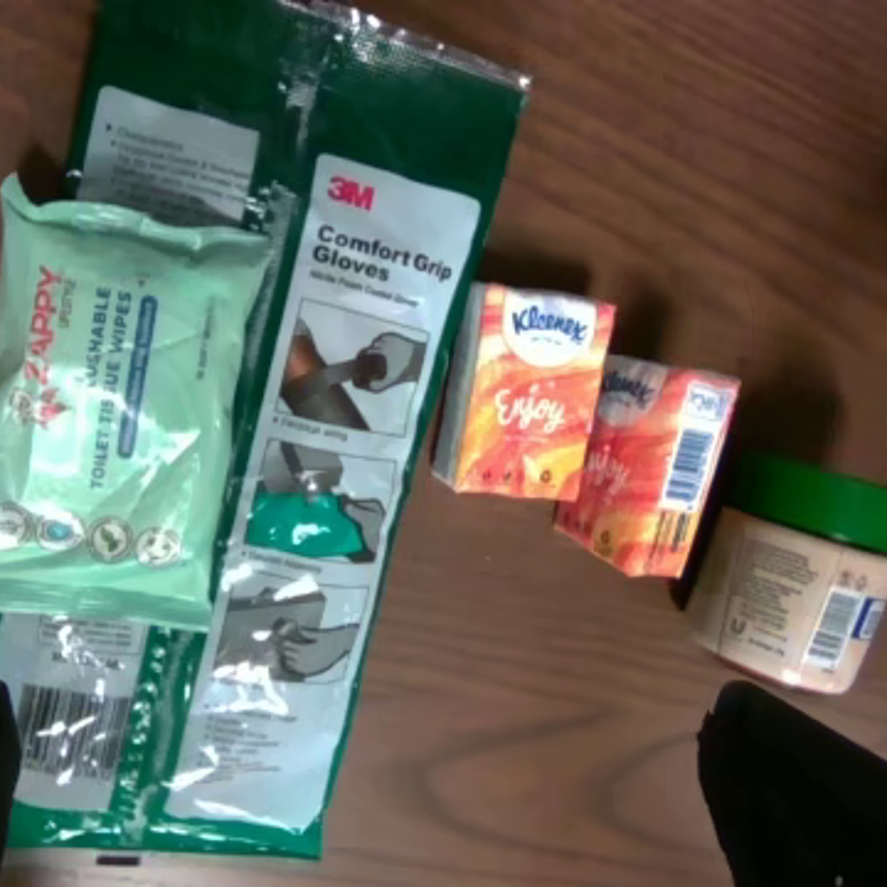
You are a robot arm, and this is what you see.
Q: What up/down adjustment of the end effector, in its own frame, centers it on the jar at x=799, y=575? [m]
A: 0.102 metres down
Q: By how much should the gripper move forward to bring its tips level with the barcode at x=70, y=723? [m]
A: 0.133 metres
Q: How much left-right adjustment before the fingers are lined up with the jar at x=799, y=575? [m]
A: 0.166 metres to the right
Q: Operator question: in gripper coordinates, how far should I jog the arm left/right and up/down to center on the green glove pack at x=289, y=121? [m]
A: 0.021 metres to the left and 0.053 metres up
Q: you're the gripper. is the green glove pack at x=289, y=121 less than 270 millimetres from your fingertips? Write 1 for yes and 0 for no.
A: 1
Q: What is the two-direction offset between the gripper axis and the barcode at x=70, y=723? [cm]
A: 9.7 centimetres to the left and 13.4 centimetres down
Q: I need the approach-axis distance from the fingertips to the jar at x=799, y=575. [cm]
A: 17.4 centimetres
